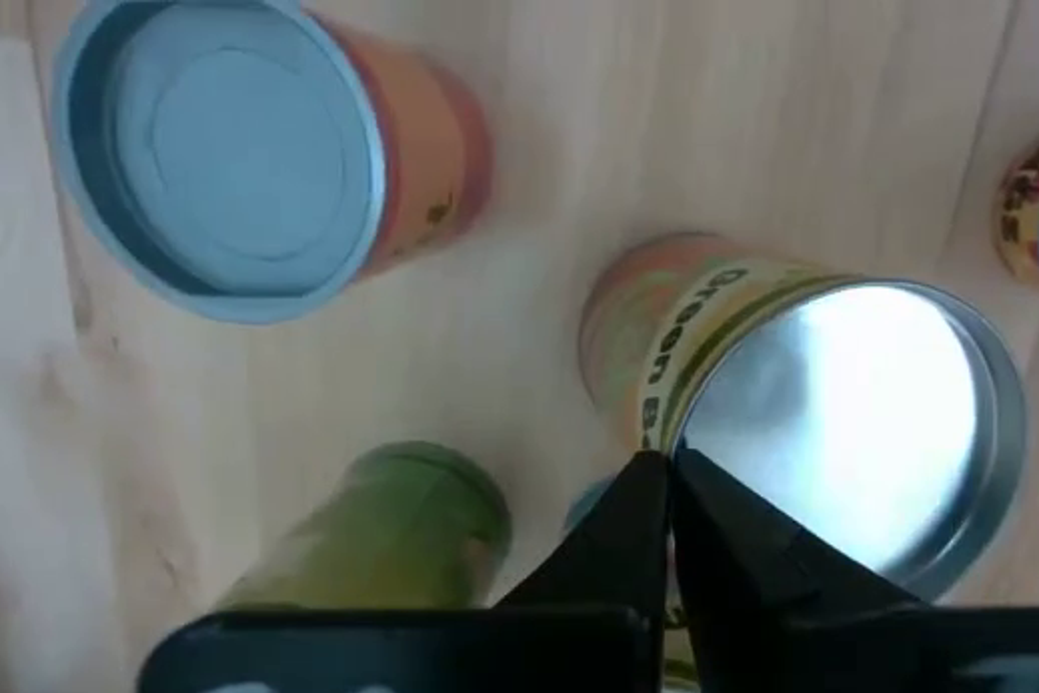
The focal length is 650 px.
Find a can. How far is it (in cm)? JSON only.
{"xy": [273, 151], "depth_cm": 12.9}
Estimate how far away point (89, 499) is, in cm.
30.5
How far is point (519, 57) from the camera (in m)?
0.197
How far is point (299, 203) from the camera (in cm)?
13.1
